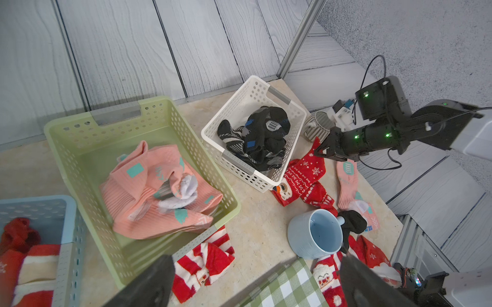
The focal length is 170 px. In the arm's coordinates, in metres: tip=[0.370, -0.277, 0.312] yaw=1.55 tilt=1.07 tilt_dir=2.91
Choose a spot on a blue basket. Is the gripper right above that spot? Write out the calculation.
Blue basket: pixel (52, 212)
Where the gripper would land: (199, 272)
Error right in the picture ≈ -0.235 m
Error up in the picture ≈ 0.074 m
Picture right, in the arm's axes = (cos(yaw), sin(yaw)) = (cos(1.55), sin(1.55)) = (0.021, 1.000)
Picture up, in the arm's axes = (-sin(yaw), cos(yaw)) = (-1.000, 0.021)
Move = error right × picture right + error up × picture up = -0.235 × (0.021, 1.000) + 0.074 × (-1.000, 0.021) = (-0.079, -0.233) m
New position = tip + move = (0.370, -0.277) + (-0.079, -0.233) = (0.291, -0.510) m
Distance to move = √((-0.079)² + (-0.233)²) = 0.246 m
Lined up (within 0.02 m)? 0.246 ≥ 0.02, so no
